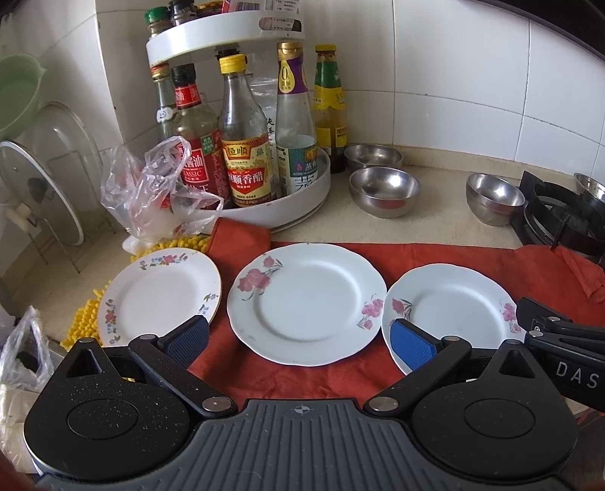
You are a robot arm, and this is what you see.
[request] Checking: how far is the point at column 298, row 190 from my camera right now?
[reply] around 41.9cm
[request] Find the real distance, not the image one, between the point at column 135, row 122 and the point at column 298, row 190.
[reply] around 31.6cm
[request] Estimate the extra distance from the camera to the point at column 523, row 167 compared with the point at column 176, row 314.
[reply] around 22.2cm
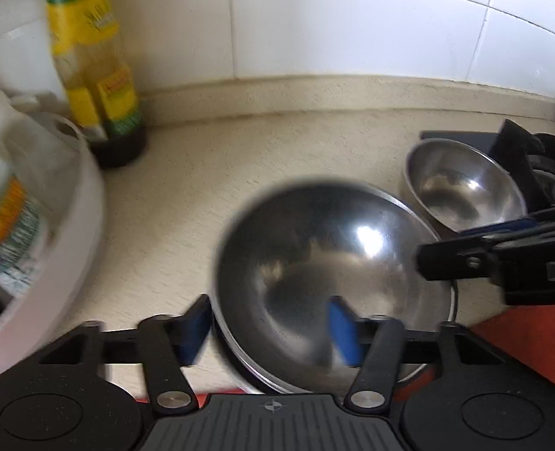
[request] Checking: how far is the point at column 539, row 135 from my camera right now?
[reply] around 28.8cm
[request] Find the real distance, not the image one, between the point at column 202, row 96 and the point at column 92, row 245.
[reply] around 20.6cm
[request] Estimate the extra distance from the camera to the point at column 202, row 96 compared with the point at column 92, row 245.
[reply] around 11.3cm
